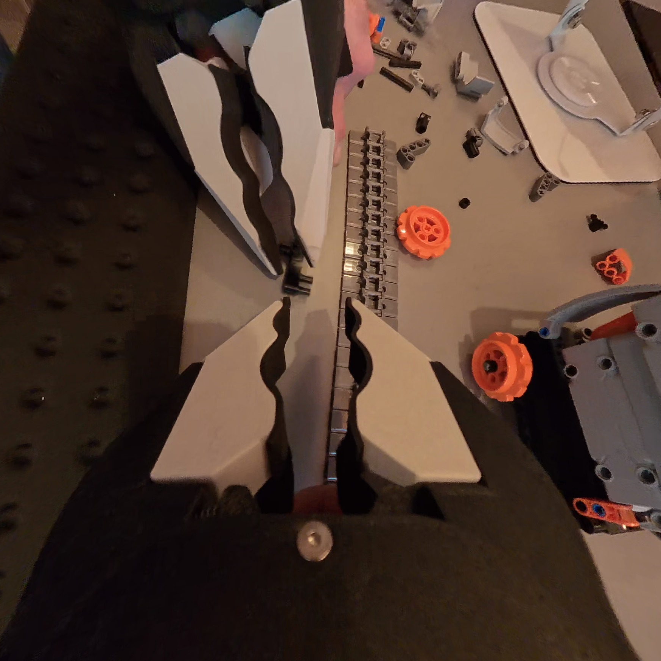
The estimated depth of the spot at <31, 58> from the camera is 6.2 inches.
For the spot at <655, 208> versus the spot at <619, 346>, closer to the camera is the spot at <619, 346>.
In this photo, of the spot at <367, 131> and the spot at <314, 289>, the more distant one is the spot at <367, 131>.
